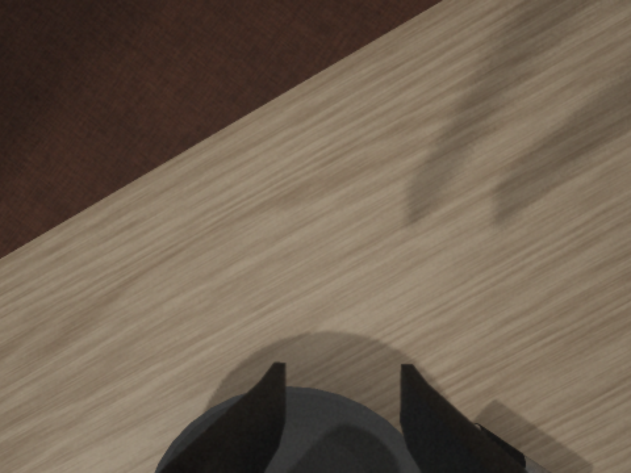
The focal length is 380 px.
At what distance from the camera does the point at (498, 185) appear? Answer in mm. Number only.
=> 200
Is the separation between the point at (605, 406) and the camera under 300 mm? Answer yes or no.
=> yes
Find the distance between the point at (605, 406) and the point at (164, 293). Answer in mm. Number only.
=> 250
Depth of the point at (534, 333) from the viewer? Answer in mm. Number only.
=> 202
